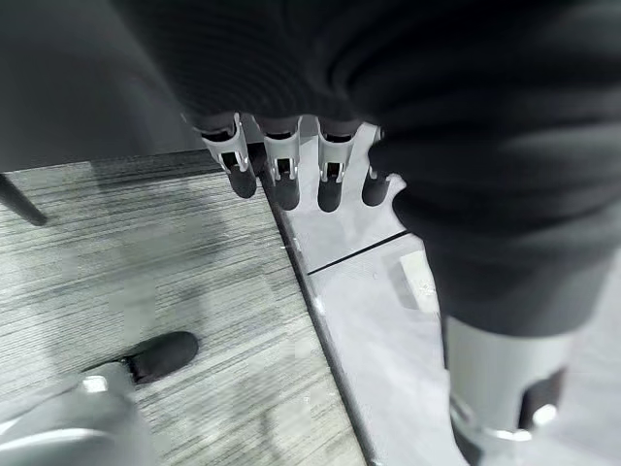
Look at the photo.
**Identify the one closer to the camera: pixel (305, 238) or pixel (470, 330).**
pixel (470, 330)

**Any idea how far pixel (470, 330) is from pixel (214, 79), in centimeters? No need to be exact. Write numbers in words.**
nine centimetres

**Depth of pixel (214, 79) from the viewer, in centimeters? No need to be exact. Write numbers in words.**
eight centimetres

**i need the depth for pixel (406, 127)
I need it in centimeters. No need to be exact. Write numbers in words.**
six centimetres

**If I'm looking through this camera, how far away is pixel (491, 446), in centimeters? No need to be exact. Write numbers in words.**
nine centimetres

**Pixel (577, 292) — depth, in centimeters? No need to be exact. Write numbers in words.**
seven centimetres

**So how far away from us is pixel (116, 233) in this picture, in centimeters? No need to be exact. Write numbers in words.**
fifty-five centimetres

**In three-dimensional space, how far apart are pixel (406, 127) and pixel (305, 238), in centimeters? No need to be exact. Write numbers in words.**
fifty-seven centimetres

